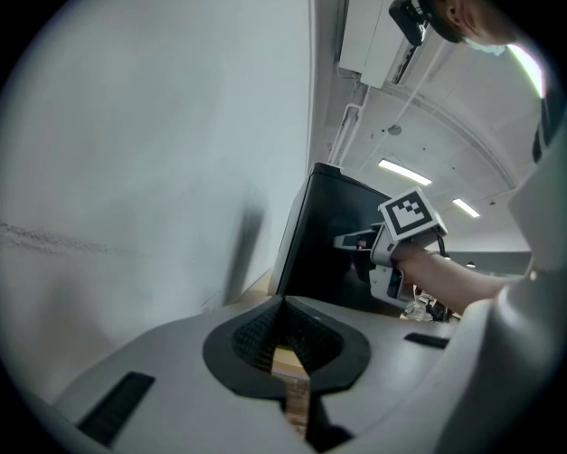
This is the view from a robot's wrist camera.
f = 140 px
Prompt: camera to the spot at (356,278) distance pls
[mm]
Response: Close to 304 millimeters.

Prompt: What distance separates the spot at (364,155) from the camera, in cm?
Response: 313.4 centimeters or so.

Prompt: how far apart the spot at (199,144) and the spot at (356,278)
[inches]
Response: Just about 16.9 inches.

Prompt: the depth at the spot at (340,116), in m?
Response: It's about 2.210 meters away.

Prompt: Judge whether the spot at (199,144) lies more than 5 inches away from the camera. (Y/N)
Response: Y

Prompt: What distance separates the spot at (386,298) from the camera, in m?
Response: That's 0.151 meters.

